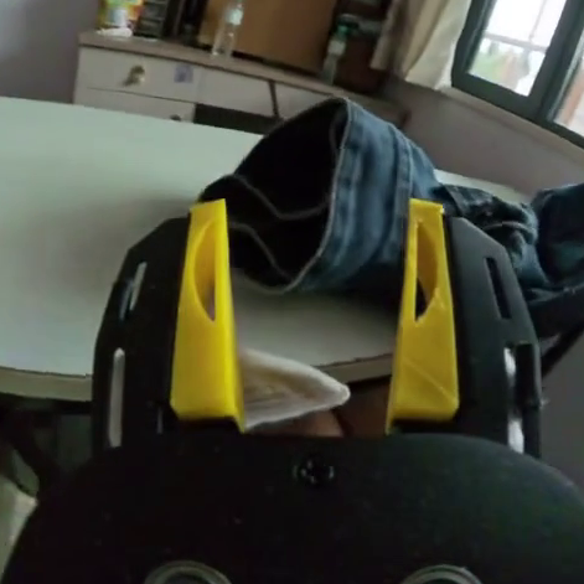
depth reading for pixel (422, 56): 1.25 meters
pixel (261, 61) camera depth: 1.48 meters
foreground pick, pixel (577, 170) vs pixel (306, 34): pixel (577, 170)
